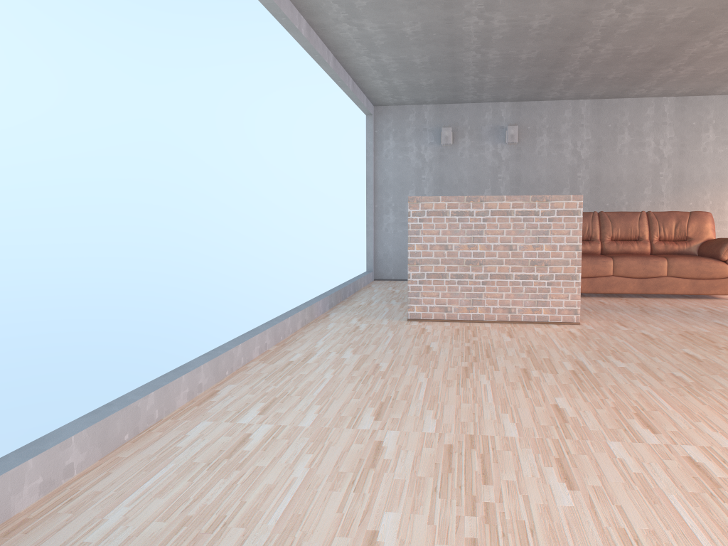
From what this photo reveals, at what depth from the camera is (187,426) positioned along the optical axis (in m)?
2.63

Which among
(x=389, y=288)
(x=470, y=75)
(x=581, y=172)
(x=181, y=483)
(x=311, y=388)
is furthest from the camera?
(x=581, y=172)

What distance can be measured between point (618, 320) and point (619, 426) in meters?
3.01

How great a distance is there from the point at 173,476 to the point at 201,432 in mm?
442

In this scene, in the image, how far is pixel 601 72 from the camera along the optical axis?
22.6 feet

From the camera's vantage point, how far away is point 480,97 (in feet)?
27.3

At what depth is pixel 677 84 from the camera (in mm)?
7561

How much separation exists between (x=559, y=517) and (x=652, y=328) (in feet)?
11.8

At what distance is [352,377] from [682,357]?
2.09 metres

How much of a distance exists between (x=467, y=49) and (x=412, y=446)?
15.1 feet

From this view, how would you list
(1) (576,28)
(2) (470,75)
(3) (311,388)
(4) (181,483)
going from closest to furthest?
(4) (181,483) → (3) (311,388) → (1) (576,28) → (2) (470,75)

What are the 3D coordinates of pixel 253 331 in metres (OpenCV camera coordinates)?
(-0.72, 0.38, 4.09)

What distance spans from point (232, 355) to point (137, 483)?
59.5 inches

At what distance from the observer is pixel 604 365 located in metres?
3.71

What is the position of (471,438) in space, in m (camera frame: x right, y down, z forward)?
(0.42, 0.65, 2.47)

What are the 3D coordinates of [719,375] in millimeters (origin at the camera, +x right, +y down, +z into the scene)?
(1952, 564, 3459)

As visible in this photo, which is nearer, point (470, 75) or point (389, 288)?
point (470, 75)

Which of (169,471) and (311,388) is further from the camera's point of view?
(311,388)

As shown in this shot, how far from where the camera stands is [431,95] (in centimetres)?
816

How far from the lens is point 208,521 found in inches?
70.6

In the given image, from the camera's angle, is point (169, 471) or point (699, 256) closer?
point (169, 471)

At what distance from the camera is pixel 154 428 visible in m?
2.60

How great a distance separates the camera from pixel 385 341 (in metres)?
4.47
